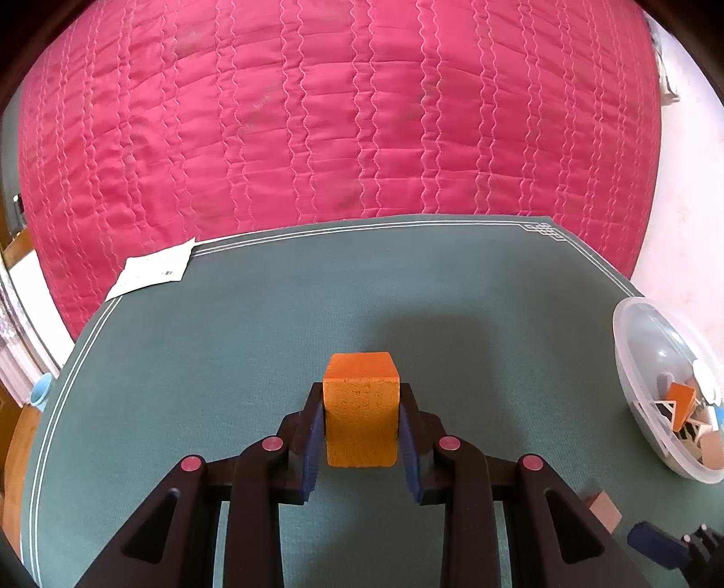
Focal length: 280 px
**For the log: distance between the point at 380,439 and the point at 377,411 in cm? Leave out the unit.**
1.3

**How much distance lies between the point at 369,365 and the point at 169,146, point to point in cm? Leave out the unit.**
45.8

**What's the depth of the point at 380,439 in this frame in cm? Leave out the unit.**
10.8

**What distance is there between the point at 450,84 and the point at 383,349 in cm? Leave out the unit.**
40.9

**Work out how far the point at 450,84 is from the camera's viewpoint. In cm, please. Leave out the unit.**
30.0

**Which is nearer to us in this shot, the point at 377,411 or the point at 383,349?**
point at 377,411

